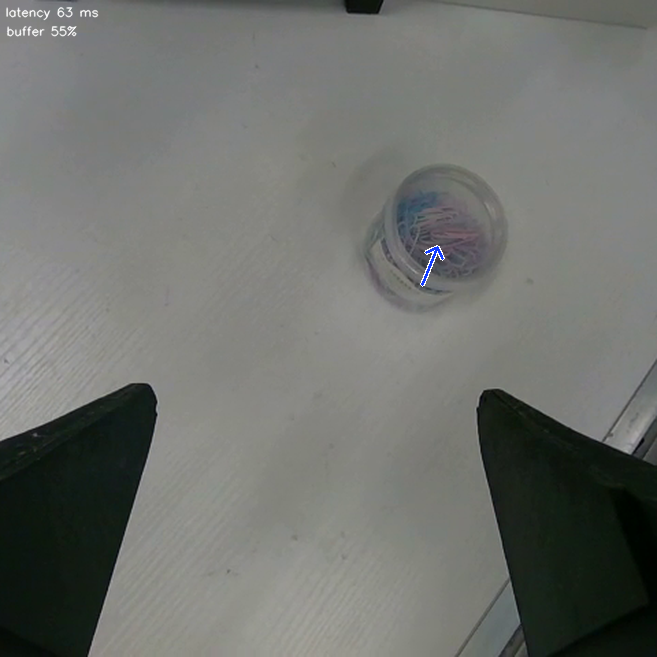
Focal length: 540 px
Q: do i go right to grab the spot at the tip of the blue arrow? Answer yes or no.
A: yes
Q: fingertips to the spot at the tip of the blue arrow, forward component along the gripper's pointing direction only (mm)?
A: 108 mm
